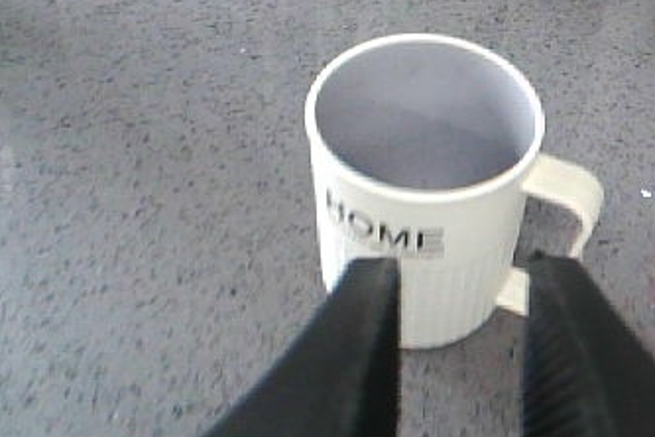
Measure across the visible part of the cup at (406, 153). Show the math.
True size ~ 12.3 cm
Opposite edges: (339, 58), (518, 312)
Apparent size = sqrt((518 - 339)**2 + (312 - 58)**2) = 311 px
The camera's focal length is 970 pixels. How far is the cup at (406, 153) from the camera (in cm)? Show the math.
Distance from the camera = focal length * true size / apparent size = 970 * 12.3 / 311 = 38.4 cm
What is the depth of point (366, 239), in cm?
33.3
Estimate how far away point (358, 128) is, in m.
0.373
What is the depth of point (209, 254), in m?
0.402
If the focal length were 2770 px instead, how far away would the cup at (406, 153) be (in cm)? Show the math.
Distance from the camera = focal length * true size / apparent size = 2770 * 12.3 / 311 = 109.6 cm
